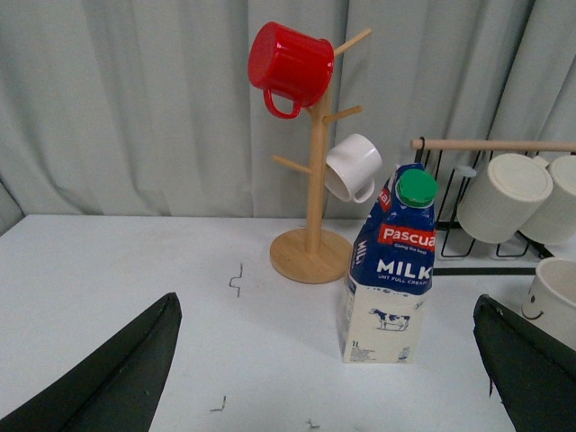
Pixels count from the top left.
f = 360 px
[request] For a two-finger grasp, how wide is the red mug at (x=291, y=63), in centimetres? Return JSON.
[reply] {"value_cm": 8.9}
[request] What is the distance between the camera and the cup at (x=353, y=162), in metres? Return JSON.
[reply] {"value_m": 0.467}
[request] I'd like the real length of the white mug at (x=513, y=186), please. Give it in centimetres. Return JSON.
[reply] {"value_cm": 12.7}
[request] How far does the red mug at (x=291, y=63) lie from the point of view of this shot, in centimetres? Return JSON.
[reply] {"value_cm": 35.4}
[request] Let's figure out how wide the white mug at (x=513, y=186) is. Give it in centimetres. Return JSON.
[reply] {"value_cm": 7.7}
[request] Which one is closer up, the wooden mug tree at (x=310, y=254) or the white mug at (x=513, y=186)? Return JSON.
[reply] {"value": "white mug"}
